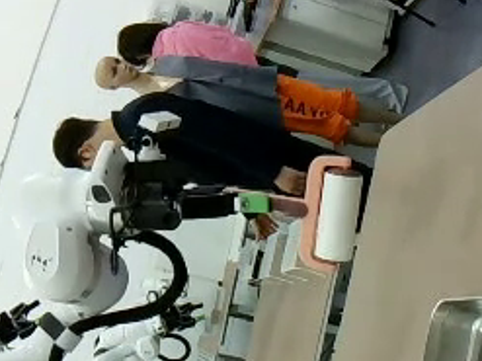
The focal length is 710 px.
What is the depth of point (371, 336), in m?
1.110
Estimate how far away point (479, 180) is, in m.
0.877
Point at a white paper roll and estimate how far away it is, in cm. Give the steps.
Location: (342, 190)
Edges: (331, 261), (343, 174)
Span in the image = sqrt((343 - 331)^2 + (261 - 174)^2) = 88 px
True span ≈ 10.0 cm
Depth = focal length * true span / span in the image = 710 * 10.0 / 88 = 80.7 cm
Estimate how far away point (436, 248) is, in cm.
95.4
